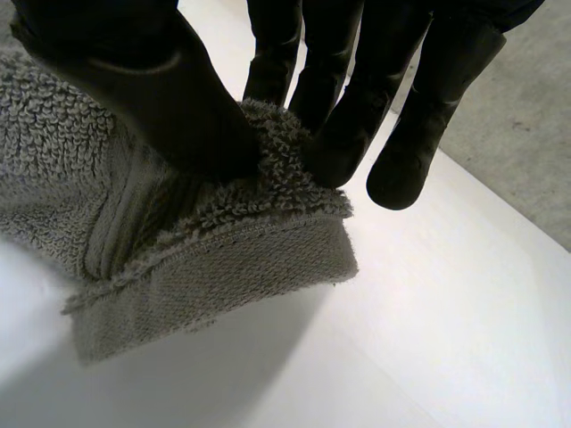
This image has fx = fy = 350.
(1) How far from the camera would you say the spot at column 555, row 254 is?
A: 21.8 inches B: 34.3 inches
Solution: A: 21.8 inches
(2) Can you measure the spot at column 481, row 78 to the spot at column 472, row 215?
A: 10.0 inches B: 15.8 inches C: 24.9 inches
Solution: A: 10.0 inches
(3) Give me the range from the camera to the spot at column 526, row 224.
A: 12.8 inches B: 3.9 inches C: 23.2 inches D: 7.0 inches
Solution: C: 23.2 inches
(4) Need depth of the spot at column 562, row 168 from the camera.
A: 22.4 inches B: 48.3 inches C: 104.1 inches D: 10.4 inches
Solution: A: 22.4 inches
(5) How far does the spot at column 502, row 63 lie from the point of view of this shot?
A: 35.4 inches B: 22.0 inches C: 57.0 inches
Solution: B: 22.0 inches
